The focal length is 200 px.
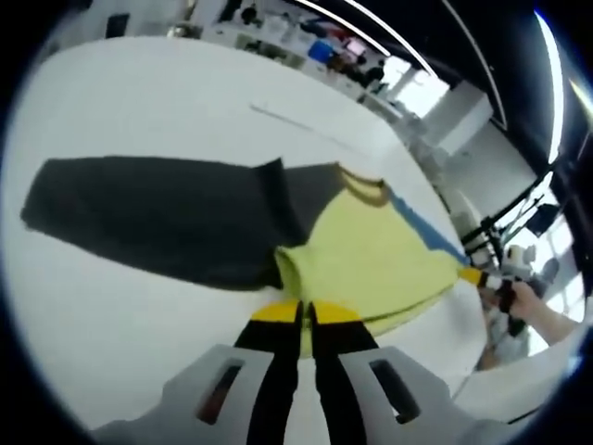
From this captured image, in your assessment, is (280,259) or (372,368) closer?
(372,368)

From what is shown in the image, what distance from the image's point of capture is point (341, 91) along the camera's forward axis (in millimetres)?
1940

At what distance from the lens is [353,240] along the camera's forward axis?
234mm

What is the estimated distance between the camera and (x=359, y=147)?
448 millimetres

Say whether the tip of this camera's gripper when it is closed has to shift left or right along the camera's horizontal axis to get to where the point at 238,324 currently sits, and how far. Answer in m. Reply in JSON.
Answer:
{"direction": "left", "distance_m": 0.046}

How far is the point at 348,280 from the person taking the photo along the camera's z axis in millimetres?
172

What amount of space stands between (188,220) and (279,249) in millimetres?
84

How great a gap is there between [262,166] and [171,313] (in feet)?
0.586

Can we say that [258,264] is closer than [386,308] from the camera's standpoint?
Yes

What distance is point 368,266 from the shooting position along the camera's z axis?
0.207 meters

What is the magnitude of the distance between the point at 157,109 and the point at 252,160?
0.174 metres

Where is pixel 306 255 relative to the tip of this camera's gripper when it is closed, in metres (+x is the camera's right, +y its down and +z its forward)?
(0.004, -0.016, 0.051)

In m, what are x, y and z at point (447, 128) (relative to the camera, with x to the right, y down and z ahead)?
(2.933, -1.819, 2.919)

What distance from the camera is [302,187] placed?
24.3 centimetres

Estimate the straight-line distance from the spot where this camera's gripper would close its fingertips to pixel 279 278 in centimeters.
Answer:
4.1

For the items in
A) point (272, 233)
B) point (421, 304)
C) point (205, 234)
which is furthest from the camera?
point (421, 304)

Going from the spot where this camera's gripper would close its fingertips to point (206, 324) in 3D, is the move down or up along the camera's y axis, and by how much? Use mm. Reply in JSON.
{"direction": "down", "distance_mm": 25}

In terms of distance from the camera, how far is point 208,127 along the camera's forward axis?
22.4 centimetres

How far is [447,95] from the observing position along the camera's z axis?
9.648 ft

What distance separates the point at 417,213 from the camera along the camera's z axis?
422 mm

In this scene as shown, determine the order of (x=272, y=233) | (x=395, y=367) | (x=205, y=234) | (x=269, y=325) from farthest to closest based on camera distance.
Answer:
(x=272, y=233)
(x=205, y=234)
(x=269, y=325)
(x=395, y=367)

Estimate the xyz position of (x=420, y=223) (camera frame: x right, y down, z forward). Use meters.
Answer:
(0.260, 0.014, 0.388)

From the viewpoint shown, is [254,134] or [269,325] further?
[254,134]

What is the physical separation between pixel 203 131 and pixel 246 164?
0.081 m

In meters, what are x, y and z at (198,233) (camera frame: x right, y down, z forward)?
(-0.087, 0.013, 0.145)

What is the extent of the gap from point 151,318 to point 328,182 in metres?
0.265

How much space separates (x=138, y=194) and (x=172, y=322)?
112mm
